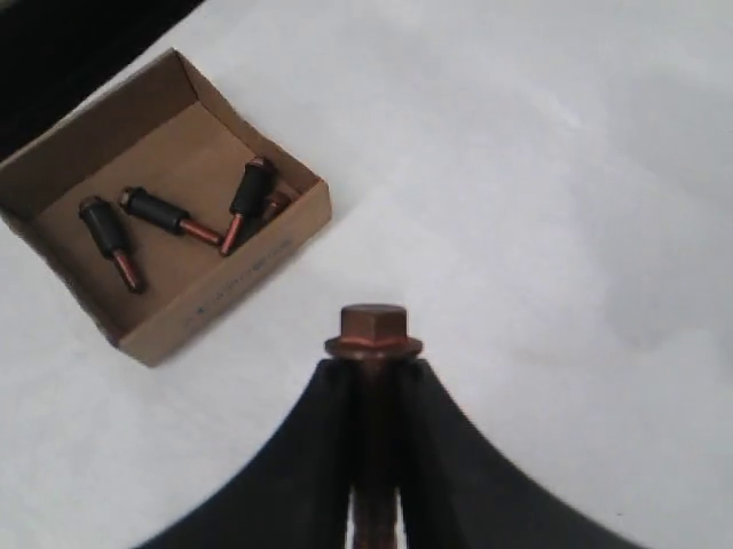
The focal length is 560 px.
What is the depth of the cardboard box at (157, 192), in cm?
32.6
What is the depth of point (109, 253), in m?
0.344
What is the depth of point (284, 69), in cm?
40.3
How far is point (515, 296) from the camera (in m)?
0.350
